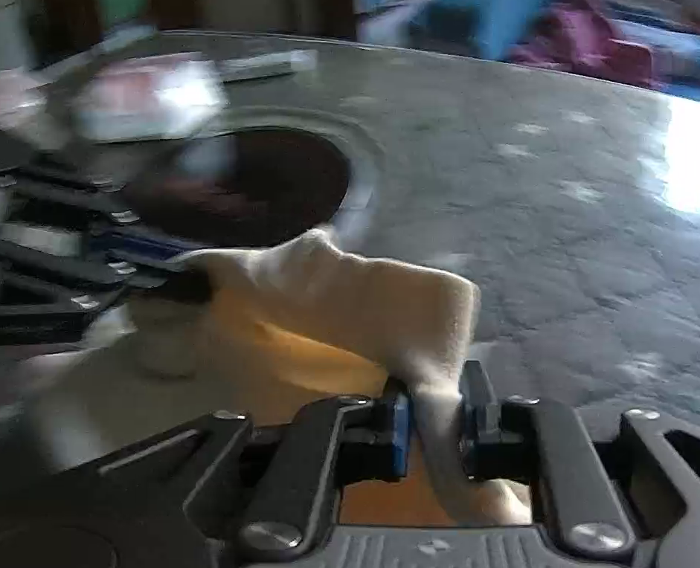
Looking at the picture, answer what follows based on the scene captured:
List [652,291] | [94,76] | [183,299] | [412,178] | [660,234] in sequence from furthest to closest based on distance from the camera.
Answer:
[94,76] > [412,178] > [660,234] > [652,291] > [183,299]

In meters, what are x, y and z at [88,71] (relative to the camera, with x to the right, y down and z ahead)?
(-0.446, -0.338, 0.793)

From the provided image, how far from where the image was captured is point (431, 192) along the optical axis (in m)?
0.38

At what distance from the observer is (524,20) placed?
53.48 inches

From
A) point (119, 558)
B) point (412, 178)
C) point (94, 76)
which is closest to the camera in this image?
point (119, 558)

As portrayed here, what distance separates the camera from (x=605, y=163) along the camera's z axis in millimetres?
377

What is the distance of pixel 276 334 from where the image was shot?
0.644 feet

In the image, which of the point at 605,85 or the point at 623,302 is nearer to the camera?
the point at 623,302

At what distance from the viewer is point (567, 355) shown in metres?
0.26

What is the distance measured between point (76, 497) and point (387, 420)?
58mm

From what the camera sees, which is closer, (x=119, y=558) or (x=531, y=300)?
(x=119, y=558)

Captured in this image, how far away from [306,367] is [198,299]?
0.277 feet

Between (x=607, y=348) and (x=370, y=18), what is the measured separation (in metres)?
3.12

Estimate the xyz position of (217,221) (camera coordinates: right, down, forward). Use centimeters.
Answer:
(-9.9, -4.5, 39.8)

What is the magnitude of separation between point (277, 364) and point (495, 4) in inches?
52.27

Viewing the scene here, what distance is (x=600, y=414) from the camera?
226 millimetres

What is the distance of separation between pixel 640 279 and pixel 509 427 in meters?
0.23

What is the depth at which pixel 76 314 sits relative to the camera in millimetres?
202

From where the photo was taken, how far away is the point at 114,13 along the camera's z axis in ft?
11.62

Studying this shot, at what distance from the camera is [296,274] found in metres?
0.19

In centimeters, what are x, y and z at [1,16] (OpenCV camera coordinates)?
(-272.8, -189.3, 318.3)

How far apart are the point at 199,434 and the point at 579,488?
0.199 feet

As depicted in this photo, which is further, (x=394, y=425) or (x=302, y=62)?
(x=302, y=62)
